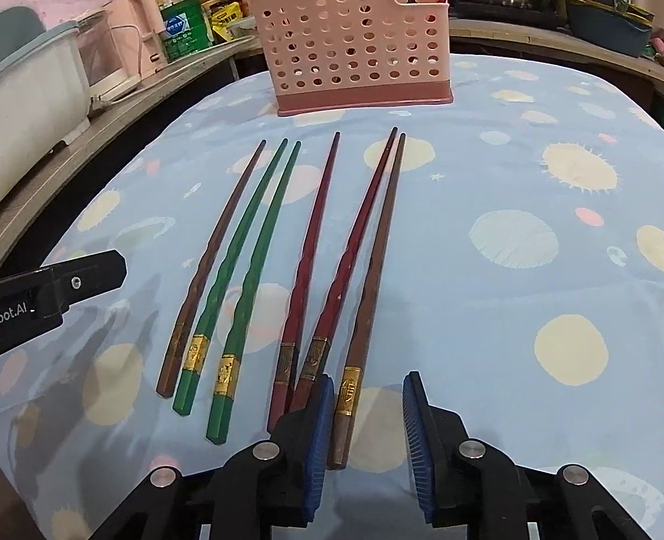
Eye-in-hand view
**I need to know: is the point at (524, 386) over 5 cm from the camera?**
yes

